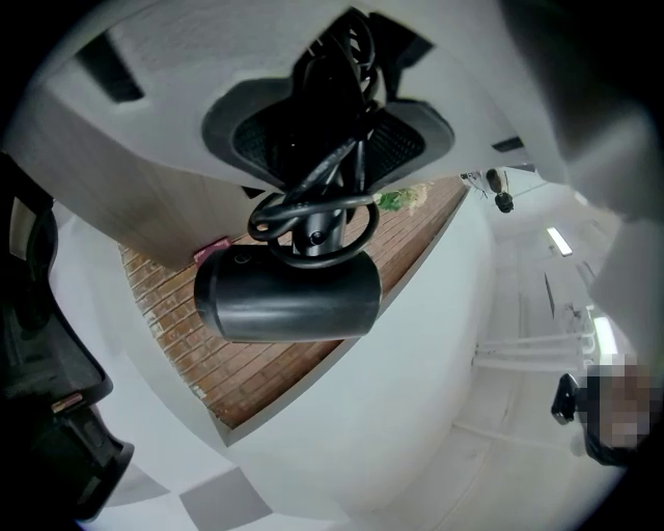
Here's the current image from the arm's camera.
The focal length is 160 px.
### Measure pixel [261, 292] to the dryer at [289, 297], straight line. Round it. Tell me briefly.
0.02 m or so.

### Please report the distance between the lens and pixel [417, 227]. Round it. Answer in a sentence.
That's 1.31 m.

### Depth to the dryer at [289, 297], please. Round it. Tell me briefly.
0.10 m, roughly.

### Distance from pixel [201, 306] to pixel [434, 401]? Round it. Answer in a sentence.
That's roughly 1.50 m.

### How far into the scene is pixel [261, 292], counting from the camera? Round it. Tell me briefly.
Around 0.09 m.

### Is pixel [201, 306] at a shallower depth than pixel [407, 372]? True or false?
True.

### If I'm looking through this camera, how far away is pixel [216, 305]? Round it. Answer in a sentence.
Pixel [216, 305] sits about 0.09 m away.

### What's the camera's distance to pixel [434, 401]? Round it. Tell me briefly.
0.85 m or so.

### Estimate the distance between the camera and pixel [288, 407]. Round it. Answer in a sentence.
It's roughly 0.47 m from the lens.

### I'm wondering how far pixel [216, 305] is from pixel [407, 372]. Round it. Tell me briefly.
About 1.02 m, straight-line.

